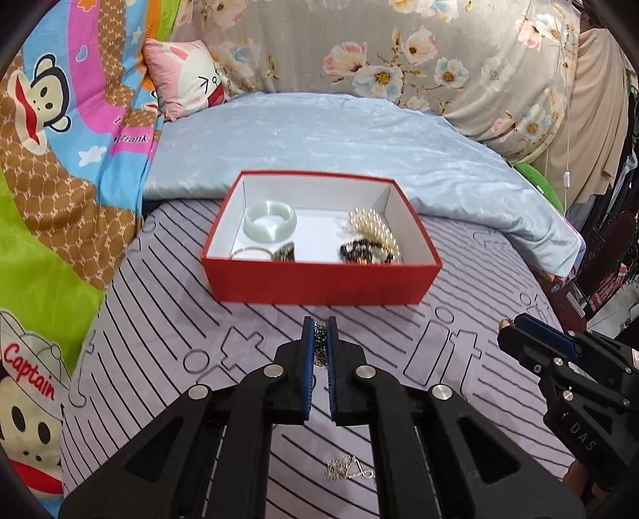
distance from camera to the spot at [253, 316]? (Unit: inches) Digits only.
9.3
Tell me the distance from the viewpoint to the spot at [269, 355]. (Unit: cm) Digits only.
20.9
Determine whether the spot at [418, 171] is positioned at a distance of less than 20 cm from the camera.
no
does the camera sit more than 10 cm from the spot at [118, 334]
yes
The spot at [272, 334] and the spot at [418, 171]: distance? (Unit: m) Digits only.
0.433
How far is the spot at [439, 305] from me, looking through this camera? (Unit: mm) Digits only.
266
